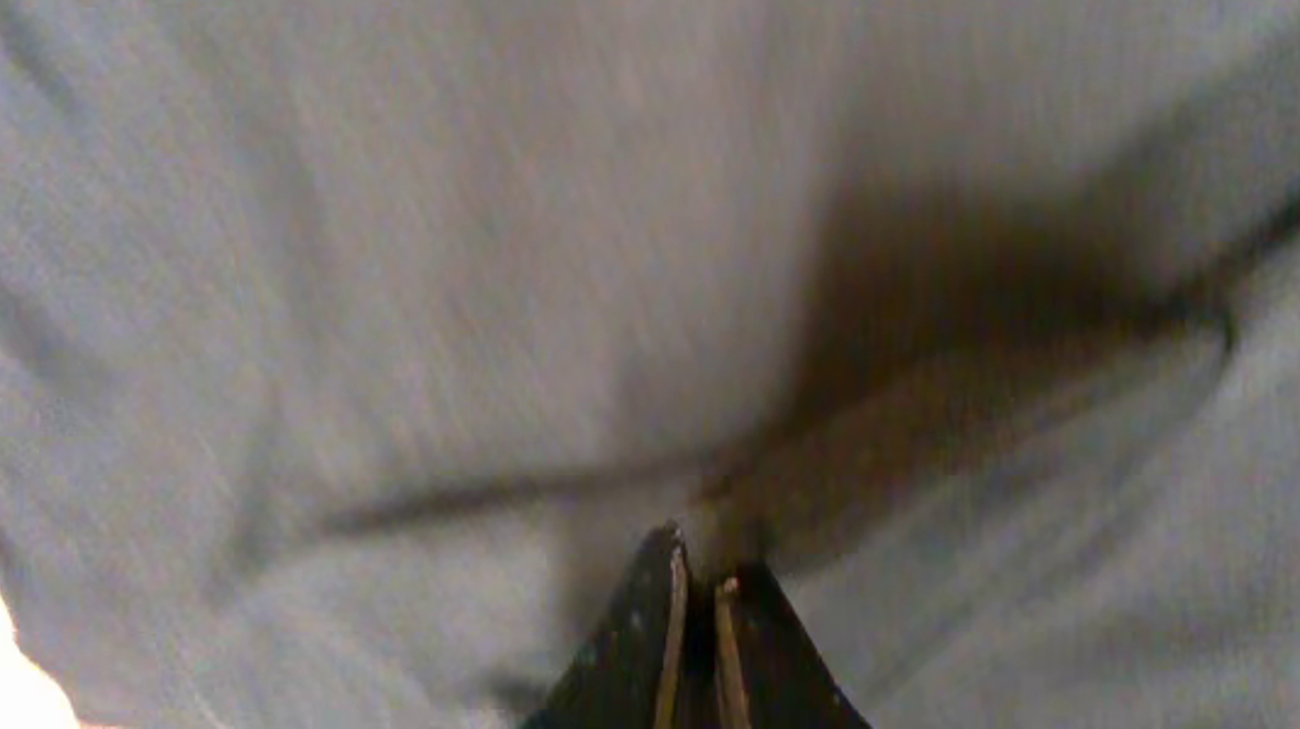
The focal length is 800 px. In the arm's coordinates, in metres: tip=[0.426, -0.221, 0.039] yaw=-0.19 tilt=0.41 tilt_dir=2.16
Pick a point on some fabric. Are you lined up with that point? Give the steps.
Fabric: pixel (484, 167)
Spot straight below the gripper: (766, 464)
Offset right in the picture ≈ -0.053 m
Offset up in the picture ≈ 0.047 m
Picture right, in the arm's axes = (cos(yaw), sin(yaw)) = (cos(-0.19), sin(-0.19)) = (0.982, -0.189)
Picture up, in the arm's axes = (-sin(yaw), cos(yaw)) = (0.189, 0.982)
Move = offset right × picture right + offset up × picture up = -0.053 × (0.982, -0.189) + 0.047 × (0.189, 0.982) = (-0.043, 0.056) m
Target = tip + move = (0.426, -0.221) + (-0.043, 0.056) = (0.383, -0.165) m
Length of the move = √((-0.043)² + 0.056²) = 0.071 m
Lined up (within 0.02 m)? 0.071 ≥ 0.02, so no
